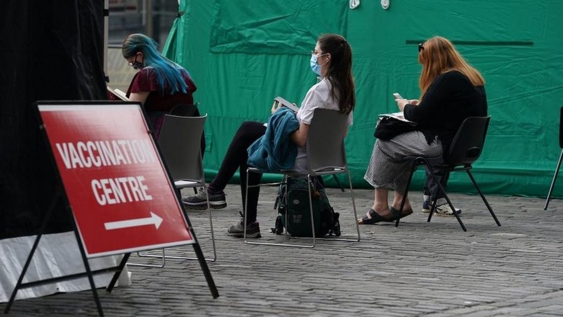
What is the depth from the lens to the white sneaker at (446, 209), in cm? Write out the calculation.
Edge pixels: (435, 210), (461, 210)
Real size parallel to the image plane ≈ 24.5 cm
Apparent size = 461 - 435 = 26 px
Focal length ≈ 2100 px
Distance = focal length · real size / apparent size = 2100 · 24.5 / 26 = 1978.8 cm
